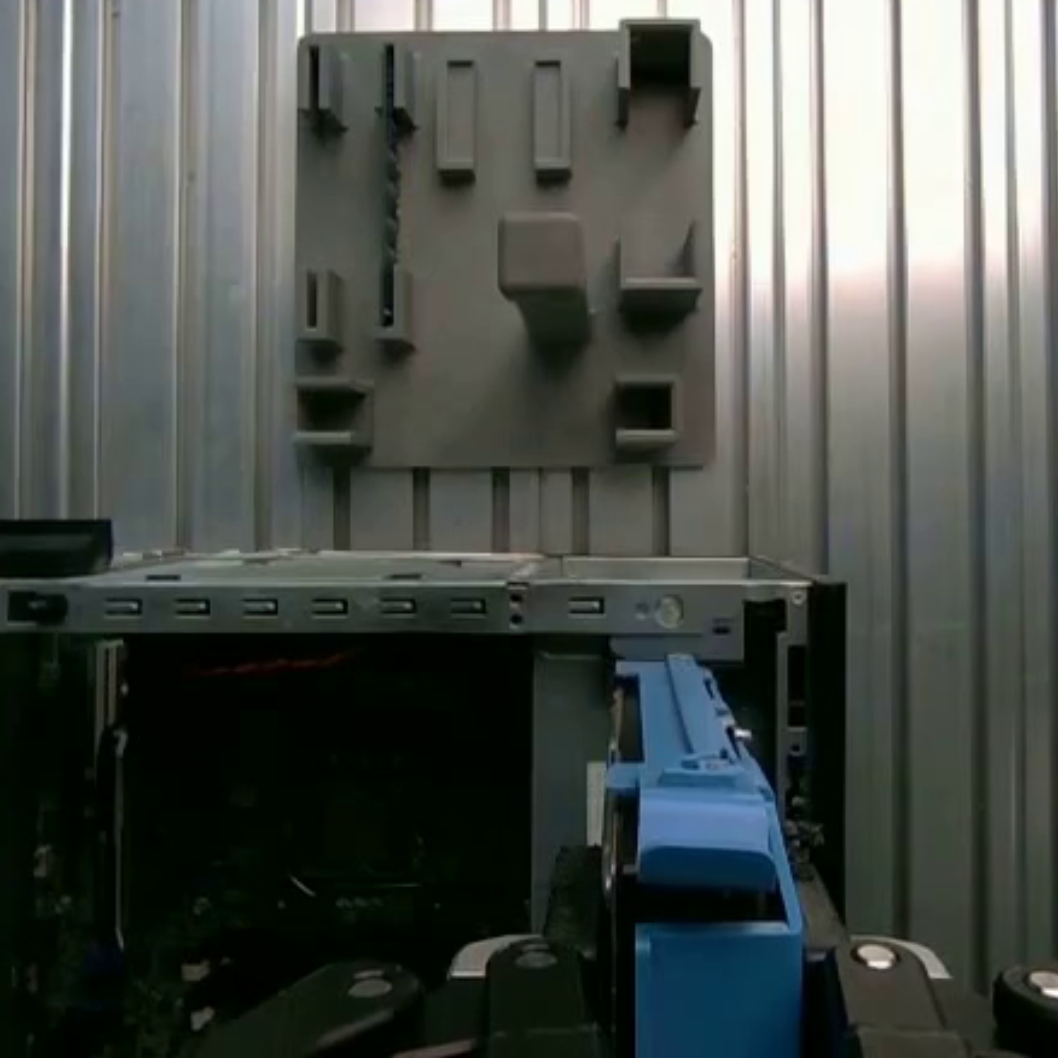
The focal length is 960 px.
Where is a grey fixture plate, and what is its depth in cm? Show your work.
Position in the image: (436, 363)
Opposite edges: (506, 32), (506, 464)
Size in the image = 464 - 32 = 432 px
Physical size ≈ 21.2 cm
Depth = focal length * physical size / size in the image = 960 * 21.2 / 432 = 47.1 cm
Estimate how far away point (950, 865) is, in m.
0.471
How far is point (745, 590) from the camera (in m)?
0.305
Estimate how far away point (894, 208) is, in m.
0.479
